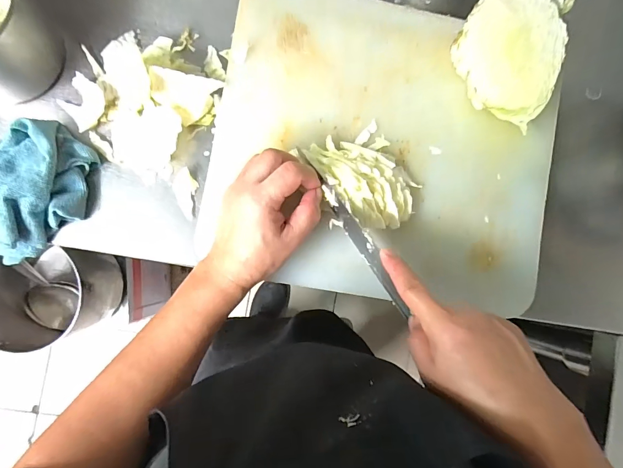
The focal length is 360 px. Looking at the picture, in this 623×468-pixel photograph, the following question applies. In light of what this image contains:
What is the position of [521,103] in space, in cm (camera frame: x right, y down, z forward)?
(22.3, -13.7, 38.6)

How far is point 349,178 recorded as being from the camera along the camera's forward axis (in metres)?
0.361

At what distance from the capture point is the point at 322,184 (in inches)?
14.23

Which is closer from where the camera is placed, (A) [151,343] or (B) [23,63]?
(A) [151,343]

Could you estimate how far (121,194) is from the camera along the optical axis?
0.423 meters

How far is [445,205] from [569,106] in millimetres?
309

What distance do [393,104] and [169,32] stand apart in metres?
0.278

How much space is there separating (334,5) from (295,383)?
1.325ft

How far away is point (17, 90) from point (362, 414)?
47.6cm

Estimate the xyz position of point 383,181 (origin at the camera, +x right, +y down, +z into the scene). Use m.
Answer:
(0.075, -0.053, 0.378)

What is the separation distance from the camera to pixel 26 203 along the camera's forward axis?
0.374m

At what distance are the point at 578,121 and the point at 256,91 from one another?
0.471 m

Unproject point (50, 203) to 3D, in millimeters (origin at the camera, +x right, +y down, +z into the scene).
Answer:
(-274, -31, 388)

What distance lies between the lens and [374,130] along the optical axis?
41.8 centimetres

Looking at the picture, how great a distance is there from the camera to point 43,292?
0.854 meters

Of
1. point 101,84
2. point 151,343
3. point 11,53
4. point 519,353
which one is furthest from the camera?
point 101,84

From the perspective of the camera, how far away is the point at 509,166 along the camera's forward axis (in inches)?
16.79

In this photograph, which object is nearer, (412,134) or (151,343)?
(151,343)

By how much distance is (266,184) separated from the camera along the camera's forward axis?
327mm

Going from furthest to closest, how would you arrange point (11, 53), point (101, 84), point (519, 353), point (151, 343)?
1. point (101, 84)
2. point (11, 53)
3. point (151, 343)
4. point (519, 353)

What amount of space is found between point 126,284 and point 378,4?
811 millimetres

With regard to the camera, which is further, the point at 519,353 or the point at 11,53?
the point at 11,53

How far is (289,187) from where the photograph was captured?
32.7 cm
